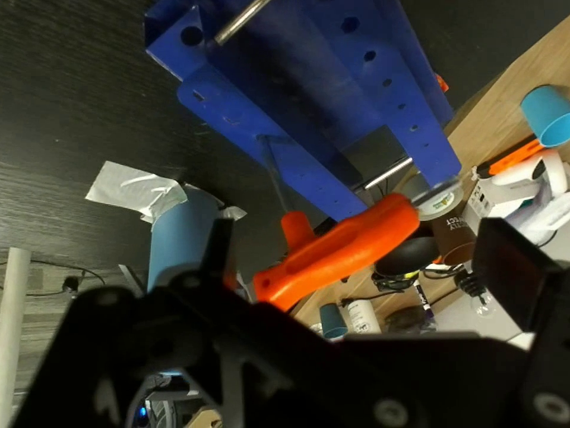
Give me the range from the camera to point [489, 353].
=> 0.089 meters.
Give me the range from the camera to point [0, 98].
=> 0.269 meters.
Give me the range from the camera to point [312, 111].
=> 0.334 meters.
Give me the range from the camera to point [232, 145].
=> 0.346 meters.
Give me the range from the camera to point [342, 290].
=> 1.248 meters.
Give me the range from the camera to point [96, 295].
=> 0.106 meters.
